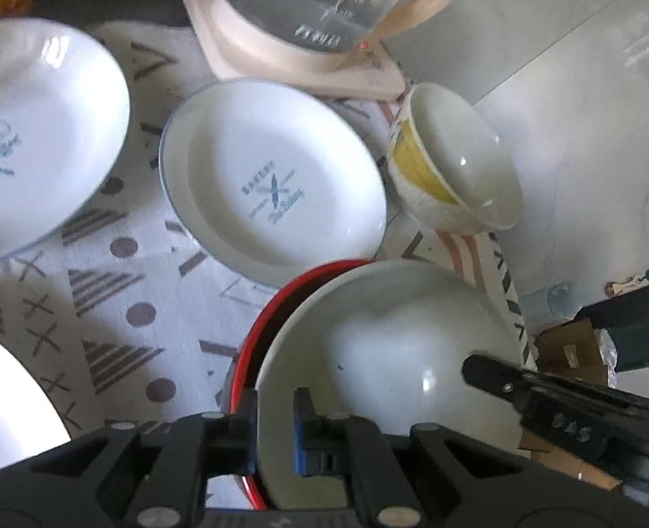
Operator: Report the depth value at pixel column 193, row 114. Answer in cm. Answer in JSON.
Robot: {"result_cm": 27.0}
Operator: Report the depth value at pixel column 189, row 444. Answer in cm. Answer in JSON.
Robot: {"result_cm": 7.9}
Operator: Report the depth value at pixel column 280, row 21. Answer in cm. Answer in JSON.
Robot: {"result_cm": 29.0}
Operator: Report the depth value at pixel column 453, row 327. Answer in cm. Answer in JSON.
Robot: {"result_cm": 22.9}
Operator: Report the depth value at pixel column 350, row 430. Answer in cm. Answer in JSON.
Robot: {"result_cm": 9.5}
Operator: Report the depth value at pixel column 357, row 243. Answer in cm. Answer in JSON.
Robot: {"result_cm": 31.2}
